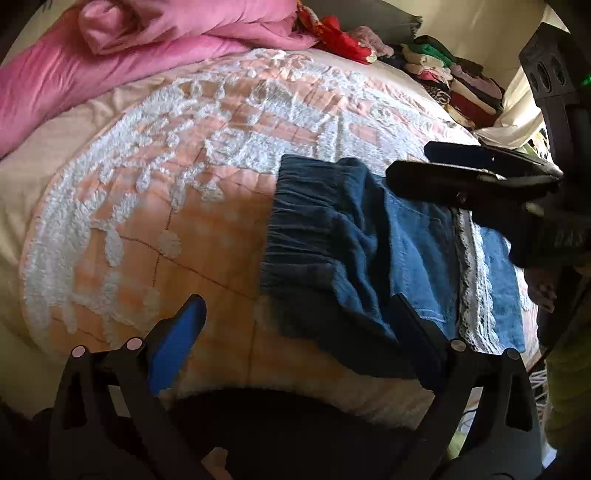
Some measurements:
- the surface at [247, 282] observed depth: 14 centimetres.
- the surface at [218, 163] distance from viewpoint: 18 centimetres.
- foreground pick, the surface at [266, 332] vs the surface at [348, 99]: The surface at [266, 332].
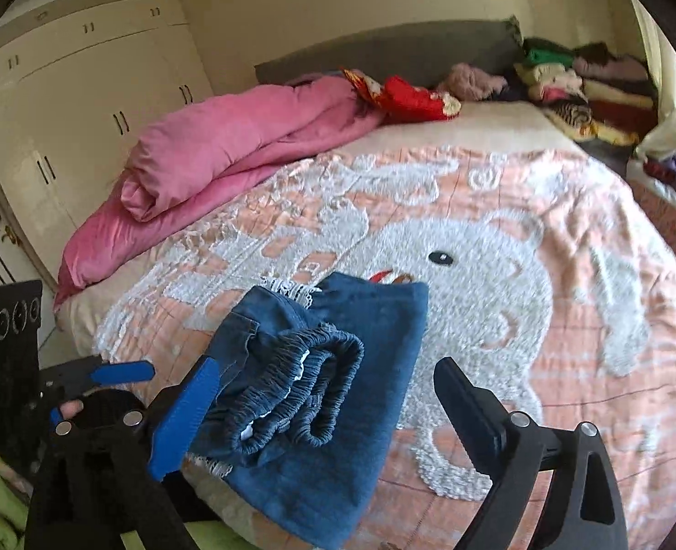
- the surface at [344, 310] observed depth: 26 centimetres.
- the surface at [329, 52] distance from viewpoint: 172 centimetres.
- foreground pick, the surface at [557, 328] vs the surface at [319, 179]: The surface at [557, 328].
